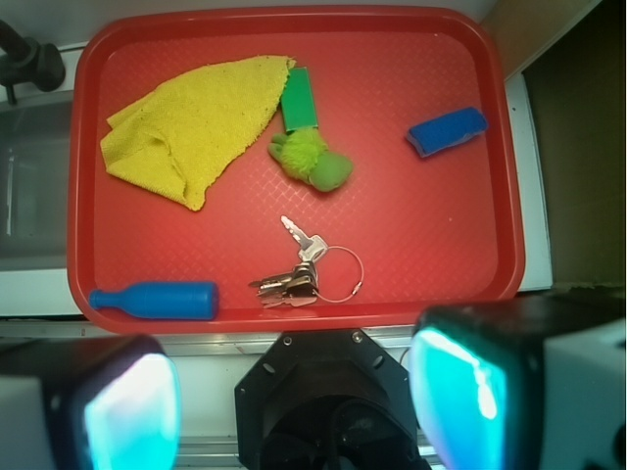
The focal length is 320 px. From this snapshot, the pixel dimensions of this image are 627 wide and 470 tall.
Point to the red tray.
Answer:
(295, 305)

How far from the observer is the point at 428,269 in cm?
31.2

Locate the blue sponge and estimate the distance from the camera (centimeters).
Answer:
(448, 132), 30.8 centimeters

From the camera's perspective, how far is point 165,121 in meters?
0.315

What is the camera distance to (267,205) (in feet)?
1.031

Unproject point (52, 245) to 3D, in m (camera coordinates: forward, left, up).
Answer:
(0.318, 0.253, -0.006)

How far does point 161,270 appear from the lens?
0.307m

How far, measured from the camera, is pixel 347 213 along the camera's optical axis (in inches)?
12.39

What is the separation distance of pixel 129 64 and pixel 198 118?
10.0 centimetres

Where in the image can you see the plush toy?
(312, 160)

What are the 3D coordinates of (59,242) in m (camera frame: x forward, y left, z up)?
(0.318, 0.245, -0.003)

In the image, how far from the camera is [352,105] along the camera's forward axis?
32.4 cm

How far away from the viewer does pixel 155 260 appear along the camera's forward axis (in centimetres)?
30.8

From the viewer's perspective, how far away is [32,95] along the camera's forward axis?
0.330 metres

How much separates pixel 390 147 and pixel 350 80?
8.1 centimetres

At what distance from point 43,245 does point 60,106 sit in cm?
15.1

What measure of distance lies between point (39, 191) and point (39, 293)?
107 mm
